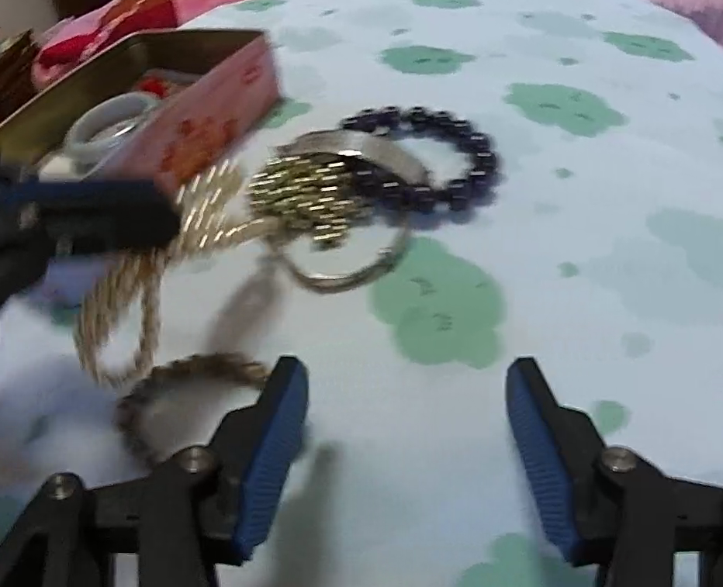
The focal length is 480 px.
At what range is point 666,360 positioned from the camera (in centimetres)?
13.4

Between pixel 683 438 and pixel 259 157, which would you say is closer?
pixel 683 438

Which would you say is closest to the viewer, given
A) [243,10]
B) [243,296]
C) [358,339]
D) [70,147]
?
[358,339]

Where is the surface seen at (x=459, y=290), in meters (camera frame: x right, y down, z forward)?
(0.036, -0.001, 0.173)

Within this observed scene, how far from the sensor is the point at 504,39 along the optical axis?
0.29m

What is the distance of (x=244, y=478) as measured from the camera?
79mm

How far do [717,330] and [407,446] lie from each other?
0.12 metres

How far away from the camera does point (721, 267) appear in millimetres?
149

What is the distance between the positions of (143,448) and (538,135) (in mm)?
228

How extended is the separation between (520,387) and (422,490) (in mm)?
45

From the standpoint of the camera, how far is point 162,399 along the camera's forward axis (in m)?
0.16

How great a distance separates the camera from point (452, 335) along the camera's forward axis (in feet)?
0.53

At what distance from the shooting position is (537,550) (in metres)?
0.11

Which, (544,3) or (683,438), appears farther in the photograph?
(544,3)

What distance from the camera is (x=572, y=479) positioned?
0.07 metres

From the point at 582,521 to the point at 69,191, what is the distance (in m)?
0.14

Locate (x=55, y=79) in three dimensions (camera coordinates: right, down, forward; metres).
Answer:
(-0.690, -0.446, 0.812)

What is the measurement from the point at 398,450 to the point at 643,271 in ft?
0.37

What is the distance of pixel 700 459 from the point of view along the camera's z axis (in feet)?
0.36

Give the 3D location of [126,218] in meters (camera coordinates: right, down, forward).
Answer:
(-0.066, -0.019, 0.120)

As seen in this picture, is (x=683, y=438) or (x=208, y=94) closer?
(x=683, y=438)

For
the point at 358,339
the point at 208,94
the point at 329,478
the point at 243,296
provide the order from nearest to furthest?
the point at 329,478
the point at 358,339
the point at 243,296
the point at 208,94

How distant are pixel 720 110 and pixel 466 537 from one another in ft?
0.89
